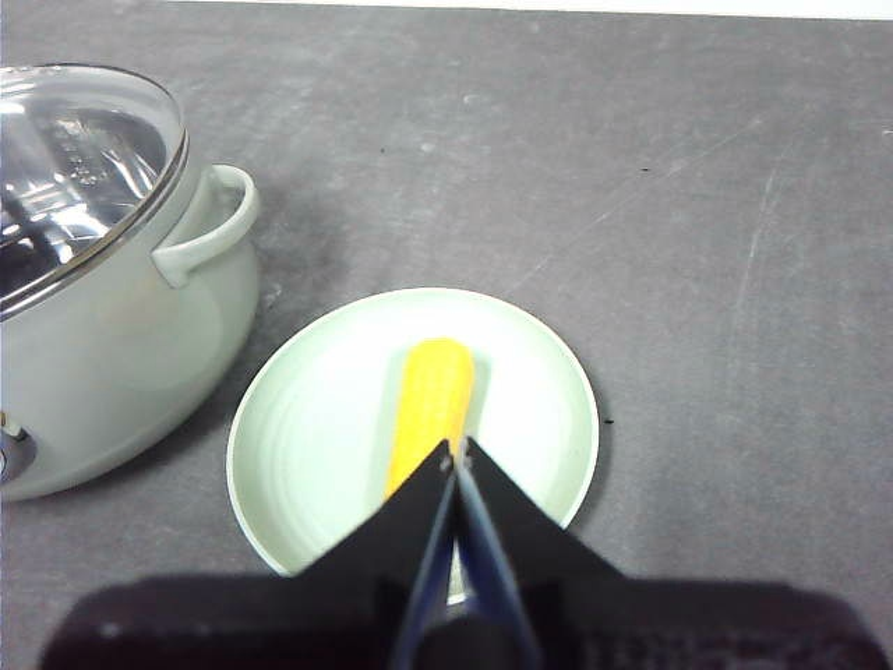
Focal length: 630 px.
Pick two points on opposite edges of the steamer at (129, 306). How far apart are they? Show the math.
Physical span: about 23.1 cm
Opposite edges: (129, 71), (129, 459)
Apparent span = 459 - 71 = 388 px
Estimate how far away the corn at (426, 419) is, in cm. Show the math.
Physical span: about 3.9 cm
Opposite edges: (394, 414), (465, 426)
Apparent span = sqrt((465 - 394)^2 + (426 - 414)^2) = 72 px
Depth = focal length * physical span / apparent span = 630 * 3.9 / 72 = 34.1 cm
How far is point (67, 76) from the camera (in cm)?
39.5
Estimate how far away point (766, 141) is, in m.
0.525
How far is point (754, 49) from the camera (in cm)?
62.4
